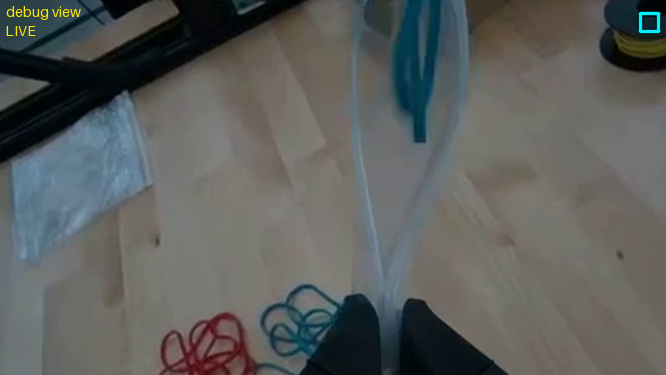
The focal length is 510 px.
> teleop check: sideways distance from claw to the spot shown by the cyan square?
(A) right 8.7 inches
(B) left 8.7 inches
A
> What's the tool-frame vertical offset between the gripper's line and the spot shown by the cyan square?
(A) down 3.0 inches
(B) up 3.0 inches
B
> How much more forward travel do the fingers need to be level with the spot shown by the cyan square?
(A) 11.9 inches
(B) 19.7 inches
A
